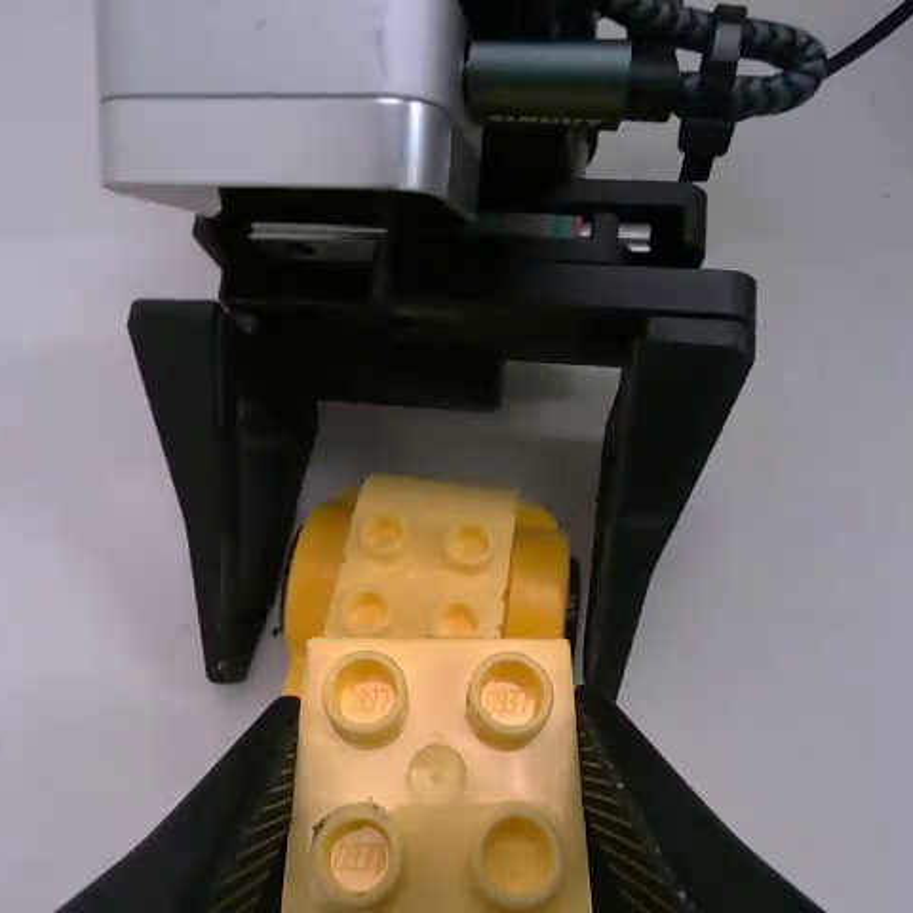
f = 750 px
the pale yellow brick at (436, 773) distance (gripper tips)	0.009 metres
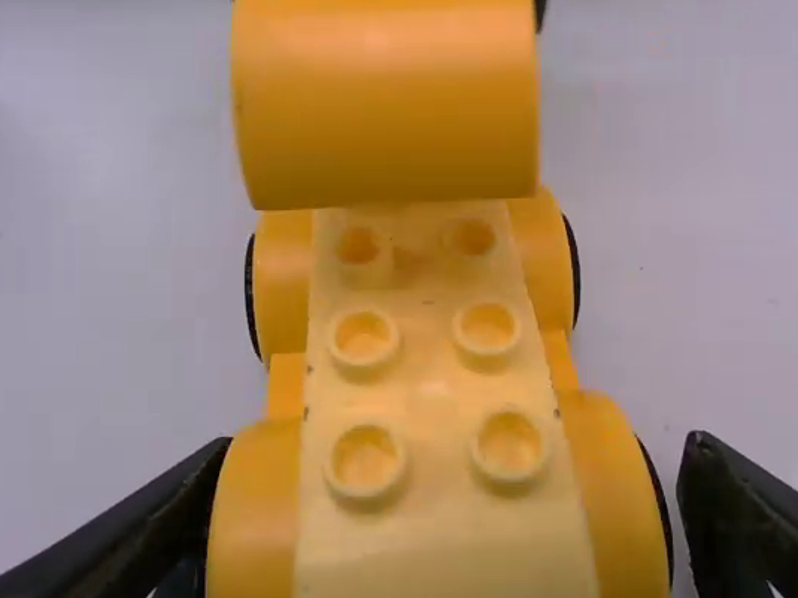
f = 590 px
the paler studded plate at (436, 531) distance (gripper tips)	0.039 metres
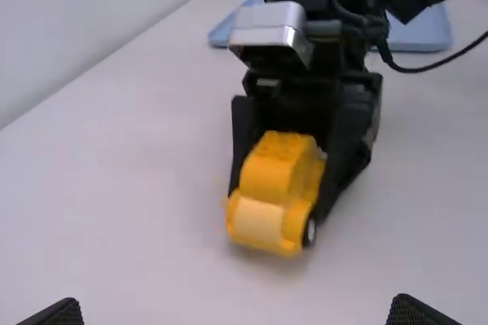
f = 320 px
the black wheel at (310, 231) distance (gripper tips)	0.126 metres
